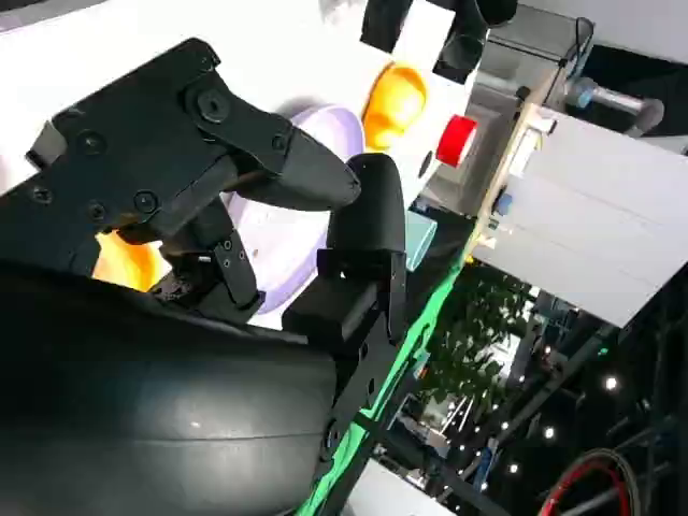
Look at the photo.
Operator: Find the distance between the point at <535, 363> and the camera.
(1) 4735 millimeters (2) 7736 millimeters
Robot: 1
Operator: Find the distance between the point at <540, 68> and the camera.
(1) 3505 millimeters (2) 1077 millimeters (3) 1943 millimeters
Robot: 3
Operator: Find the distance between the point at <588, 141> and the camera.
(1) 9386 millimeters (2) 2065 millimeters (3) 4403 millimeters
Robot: 2
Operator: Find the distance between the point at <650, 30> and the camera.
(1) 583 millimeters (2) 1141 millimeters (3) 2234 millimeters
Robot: 3
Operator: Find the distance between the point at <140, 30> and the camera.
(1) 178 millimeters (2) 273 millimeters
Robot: 1
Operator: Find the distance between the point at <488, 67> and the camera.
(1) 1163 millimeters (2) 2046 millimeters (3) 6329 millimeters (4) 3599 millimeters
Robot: 2
